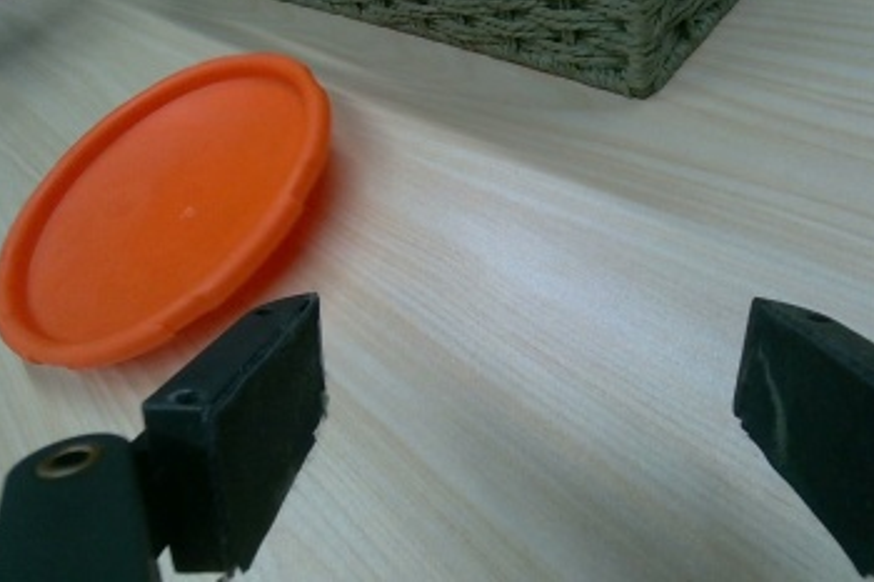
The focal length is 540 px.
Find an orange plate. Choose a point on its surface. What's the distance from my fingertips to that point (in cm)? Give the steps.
Where the fingertips would meet: at (519, 313), depth ≈ 11.2 cm
Orange plate: at (156, 218), depth ≈ 22.4 cm
Ahead = object depth - fingertip depth = 22.4 - 11.2 = 11.2 cm
Right of the fingertips ≈ -14.1 cm
Down from the fingertips ≈ -3.3 cm
Total distance = √(ahead² + right² + down²) = √(11.2² + (-14.1)² + (-3.3)²) = 18.3 cm
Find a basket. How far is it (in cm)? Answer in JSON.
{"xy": [610, 36], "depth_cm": 18.1}
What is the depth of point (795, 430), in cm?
7.9
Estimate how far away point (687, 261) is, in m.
0.153
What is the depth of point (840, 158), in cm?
15.7
